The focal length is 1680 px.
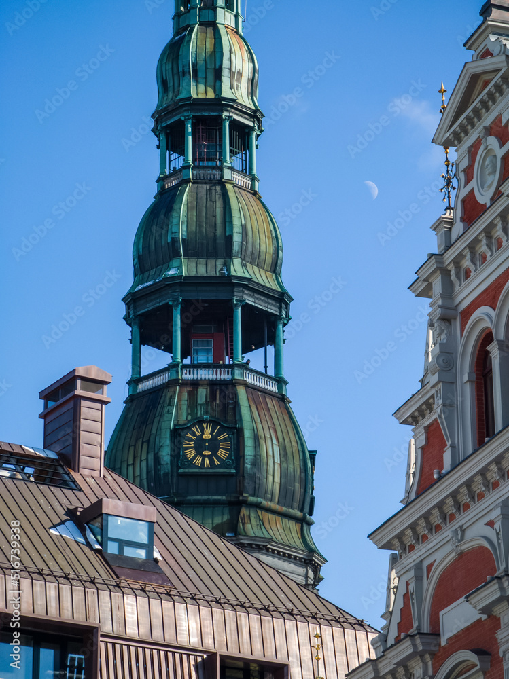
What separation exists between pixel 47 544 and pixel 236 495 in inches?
1255

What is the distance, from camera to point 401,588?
37.4m

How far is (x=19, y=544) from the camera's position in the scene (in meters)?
43.4

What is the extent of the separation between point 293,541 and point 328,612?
2914 centimetres

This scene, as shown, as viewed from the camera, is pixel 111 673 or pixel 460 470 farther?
pixel 111 673

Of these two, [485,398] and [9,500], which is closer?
[485,398]

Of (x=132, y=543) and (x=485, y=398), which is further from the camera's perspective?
(x=132, y=543)

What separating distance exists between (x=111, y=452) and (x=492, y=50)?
4444 centimetres

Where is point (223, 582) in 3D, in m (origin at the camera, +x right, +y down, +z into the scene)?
(-0.86, 6.70, 46.19)

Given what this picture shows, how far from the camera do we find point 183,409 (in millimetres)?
77562

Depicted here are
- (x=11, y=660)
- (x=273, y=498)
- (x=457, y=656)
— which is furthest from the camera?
(x=273, y=498)

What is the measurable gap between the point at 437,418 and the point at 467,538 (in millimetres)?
3420

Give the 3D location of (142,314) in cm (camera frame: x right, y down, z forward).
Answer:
(-528, -120, 7919)

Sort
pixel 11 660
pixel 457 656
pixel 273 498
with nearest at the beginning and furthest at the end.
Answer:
pixel 457 656 → pixel 11 660 → pixel 273 498

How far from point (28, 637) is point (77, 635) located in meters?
1.26

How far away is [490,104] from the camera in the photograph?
37.9 m

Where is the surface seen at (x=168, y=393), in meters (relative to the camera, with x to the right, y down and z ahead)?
(-4.02, 2.52, 78.25)

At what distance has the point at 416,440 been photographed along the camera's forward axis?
38.0 meters

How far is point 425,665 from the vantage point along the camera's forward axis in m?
35.5

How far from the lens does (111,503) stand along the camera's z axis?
45.7 meters

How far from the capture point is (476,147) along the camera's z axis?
3856cm

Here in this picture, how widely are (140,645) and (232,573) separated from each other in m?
5.29

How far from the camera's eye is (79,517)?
46.0 metres
